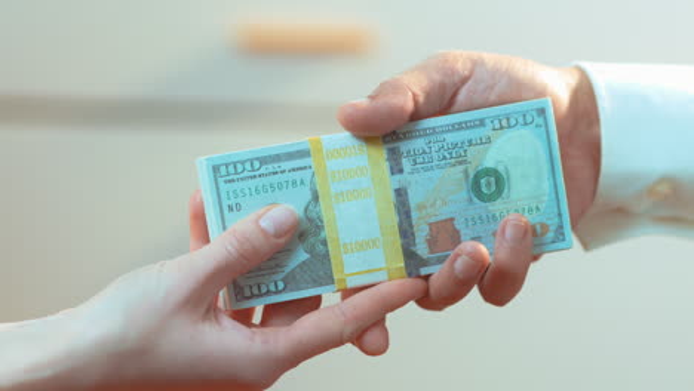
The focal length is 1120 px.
Estimate the distance that separates the yellow currency strap @ (328, 212) and the bundle of hundred dollar bill @ (390, 197).
A) 4.4 cm B) 2.8 cm C) 1.1 cm D) 1.8 cm
B
What is the real-world size of the bundle of hundred dollar bill at its longest?
A) 22.4 cm B) 15.5 cm
B
Determine the length of the yellow currency strap @ (328, 212).
A) 24.2 cm B) 6.7 cm C) 12.7 cm D) 46.1 cm
B
